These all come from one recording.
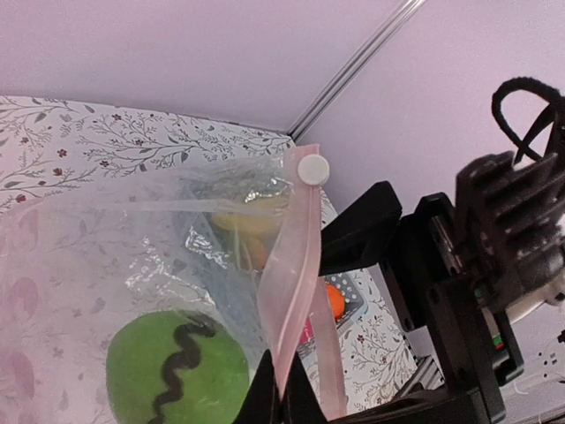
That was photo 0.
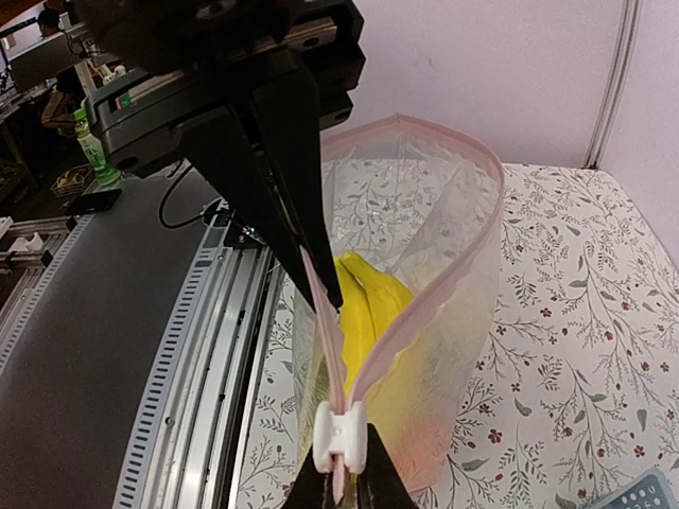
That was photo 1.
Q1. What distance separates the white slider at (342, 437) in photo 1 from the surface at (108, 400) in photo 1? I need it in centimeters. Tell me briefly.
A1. About 47.2 cm, straight-line.

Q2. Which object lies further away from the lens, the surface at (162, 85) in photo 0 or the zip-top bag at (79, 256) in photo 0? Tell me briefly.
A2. The surface at (162, 85) in photo 0 is the farther one.

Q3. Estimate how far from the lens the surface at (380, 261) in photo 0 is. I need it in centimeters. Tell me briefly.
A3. About 17.9 cm from the camera.

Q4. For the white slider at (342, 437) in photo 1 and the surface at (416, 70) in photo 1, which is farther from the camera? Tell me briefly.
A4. The surface at (416, 70) in photo 1, by depth.

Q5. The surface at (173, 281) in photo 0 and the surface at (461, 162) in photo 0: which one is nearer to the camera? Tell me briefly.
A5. Going with the surface at (173, 281) in photo 0.

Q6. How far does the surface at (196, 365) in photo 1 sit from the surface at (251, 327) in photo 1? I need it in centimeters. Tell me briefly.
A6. About 9.2 cm, straight-line.

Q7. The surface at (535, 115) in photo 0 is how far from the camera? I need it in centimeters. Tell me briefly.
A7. I'd say 45.5 cm.

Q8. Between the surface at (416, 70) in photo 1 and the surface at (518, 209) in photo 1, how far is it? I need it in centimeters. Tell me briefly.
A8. About 33.6 cm, straight-line.

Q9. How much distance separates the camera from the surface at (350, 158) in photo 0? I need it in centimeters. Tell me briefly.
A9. Somewhere near 77.9 cm.

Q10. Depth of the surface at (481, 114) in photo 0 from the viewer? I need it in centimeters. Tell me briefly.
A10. About 53.8 cm from the camera.

